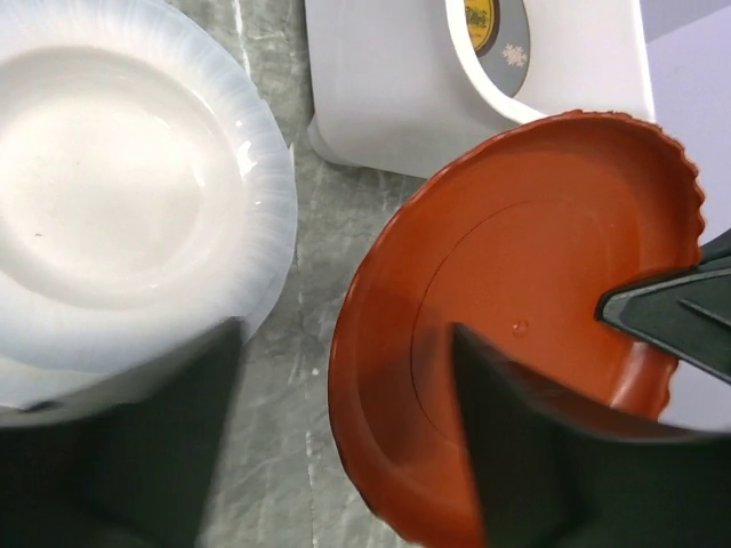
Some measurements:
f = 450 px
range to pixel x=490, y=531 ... 10 centimeters
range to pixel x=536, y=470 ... 8 centimeters
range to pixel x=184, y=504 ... 10 centimeters
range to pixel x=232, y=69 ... 25 centimeters
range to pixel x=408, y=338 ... 15 centimeters
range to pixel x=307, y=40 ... 36 centimeters
